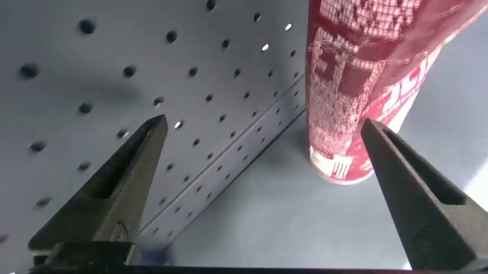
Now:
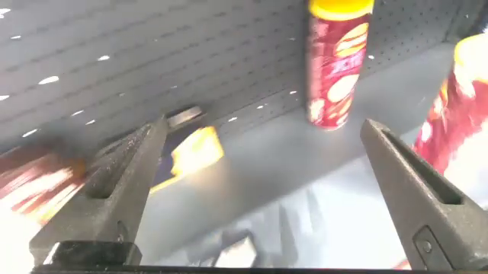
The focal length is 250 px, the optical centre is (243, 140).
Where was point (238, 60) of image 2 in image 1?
[128, 116]
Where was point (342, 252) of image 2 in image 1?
out of view
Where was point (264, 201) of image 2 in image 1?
out of view
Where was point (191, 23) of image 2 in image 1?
out of view
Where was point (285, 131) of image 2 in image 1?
[284, 186]
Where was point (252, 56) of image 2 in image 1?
[167, 89]
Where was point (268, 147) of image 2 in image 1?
[262, 234]
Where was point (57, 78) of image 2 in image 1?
out of view
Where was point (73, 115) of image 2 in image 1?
out of view
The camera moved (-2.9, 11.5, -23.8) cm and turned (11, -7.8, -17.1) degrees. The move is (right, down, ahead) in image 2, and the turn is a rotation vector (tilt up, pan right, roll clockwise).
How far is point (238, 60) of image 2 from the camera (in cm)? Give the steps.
Match in image 1: (128, 116)
Lens distortion: small
Corrected for the turn = (128, 116) rotated by (-11, 7.8, 17.1) degrees = (172, 138)
Shift in y = 138 - 60 = 78 px
Pixels from centre = 138 - 140 = -2 px
Depth = (focal length · move down - pixels from centre · move ahead) / shift = (250 · 11.5 - (-2) · (-23.8)) / 78 = (2875 - 47.6) / 78 = 2827.4 / 78 = 36.2 cm
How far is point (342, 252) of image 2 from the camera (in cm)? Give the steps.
Match in image 1: out of view, so can't triangulate
Depth ≈ 31.2 cm
